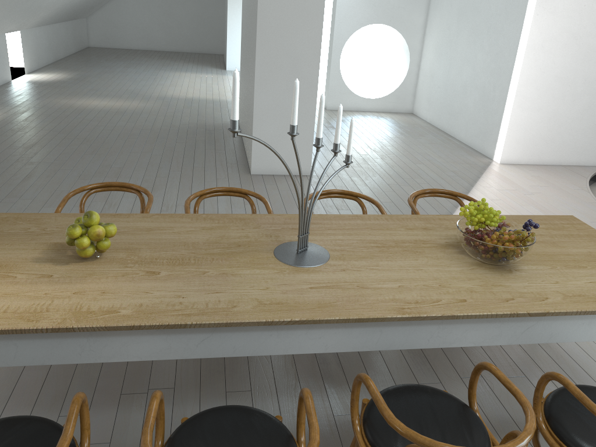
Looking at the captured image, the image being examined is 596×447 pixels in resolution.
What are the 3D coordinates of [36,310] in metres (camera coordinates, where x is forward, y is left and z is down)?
(1.86, 0.94, 0.37)

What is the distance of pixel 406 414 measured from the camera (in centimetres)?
193

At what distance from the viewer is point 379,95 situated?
33.4 feet

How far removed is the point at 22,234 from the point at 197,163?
3.85m

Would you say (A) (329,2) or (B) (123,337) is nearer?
(B) (123,337)

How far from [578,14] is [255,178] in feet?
15.2

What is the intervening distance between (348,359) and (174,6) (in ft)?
54.3

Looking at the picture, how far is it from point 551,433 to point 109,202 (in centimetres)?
411

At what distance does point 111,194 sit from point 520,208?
14.0 ft

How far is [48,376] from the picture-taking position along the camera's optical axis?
268 centimetres

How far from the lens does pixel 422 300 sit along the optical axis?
2.12 m

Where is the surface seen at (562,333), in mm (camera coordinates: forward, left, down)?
(2211, -1134, 539)

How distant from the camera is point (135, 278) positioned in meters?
2.11

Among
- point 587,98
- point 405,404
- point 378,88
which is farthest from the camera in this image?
point 378,88

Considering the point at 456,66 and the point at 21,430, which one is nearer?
the point at 21,430

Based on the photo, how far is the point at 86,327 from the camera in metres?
1.79

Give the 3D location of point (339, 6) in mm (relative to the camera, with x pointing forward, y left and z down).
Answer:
(9257, -747, -3623)

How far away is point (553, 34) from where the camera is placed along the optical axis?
6.61 metres

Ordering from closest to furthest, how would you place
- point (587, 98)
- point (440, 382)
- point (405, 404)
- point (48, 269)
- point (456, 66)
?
point (405, 404) → point (48, 269) → point (440, 382) → point (587, 98) → point (456, 66)

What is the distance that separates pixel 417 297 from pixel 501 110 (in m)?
5.79

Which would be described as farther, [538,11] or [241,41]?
[241,41]

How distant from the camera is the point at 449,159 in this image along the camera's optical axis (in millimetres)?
7223

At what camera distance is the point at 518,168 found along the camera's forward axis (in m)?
7.03
